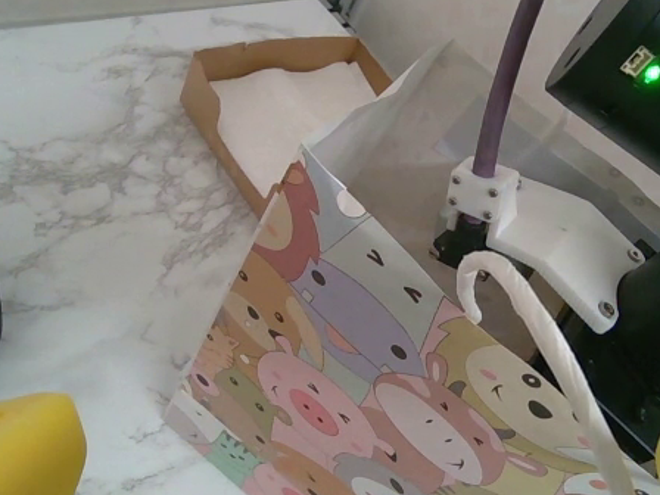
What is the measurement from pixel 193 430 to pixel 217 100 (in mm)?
261

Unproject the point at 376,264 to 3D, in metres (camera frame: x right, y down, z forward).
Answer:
(0.014, 0.005, 0.173)

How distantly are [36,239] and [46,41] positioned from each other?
8.16 inches

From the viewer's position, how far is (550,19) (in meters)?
0.612

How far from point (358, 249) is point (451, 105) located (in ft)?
0.371

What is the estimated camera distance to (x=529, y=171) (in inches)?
10.23

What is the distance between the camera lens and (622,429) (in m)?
0.178

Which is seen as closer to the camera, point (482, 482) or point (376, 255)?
point (376, 255)

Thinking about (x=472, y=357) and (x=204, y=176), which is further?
(x=204, y=176)

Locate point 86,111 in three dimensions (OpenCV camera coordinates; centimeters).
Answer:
(-20.2, -11.4, 49.2)

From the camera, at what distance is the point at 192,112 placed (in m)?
0.525

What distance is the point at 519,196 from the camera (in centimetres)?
22.9

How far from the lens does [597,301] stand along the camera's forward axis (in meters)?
0.199

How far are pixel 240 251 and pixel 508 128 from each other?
27.2cm

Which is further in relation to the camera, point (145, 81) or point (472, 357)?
point (145, 81)

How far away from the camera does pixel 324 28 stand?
2.309 ft

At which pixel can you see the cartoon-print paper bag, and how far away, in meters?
[385, 414], 0.223 meters

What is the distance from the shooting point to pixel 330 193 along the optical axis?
16.9cm
